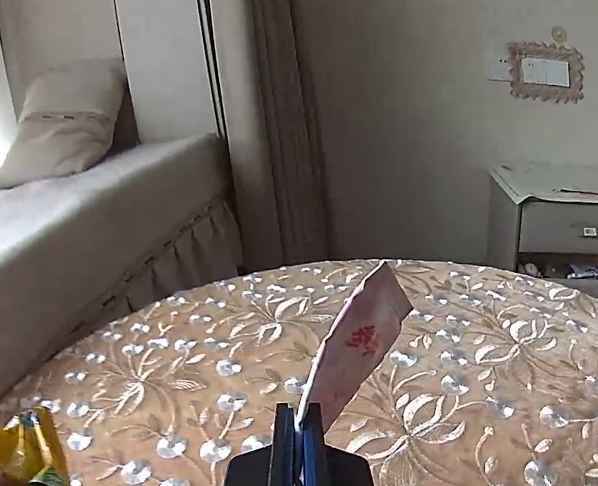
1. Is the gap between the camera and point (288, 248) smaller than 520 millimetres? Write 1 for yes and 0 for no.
0
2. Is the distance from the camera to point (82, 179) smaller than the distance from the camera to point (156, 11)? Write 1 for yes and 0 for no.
1
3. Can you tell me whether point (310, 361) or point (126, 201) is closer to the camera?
Point (310, 361).
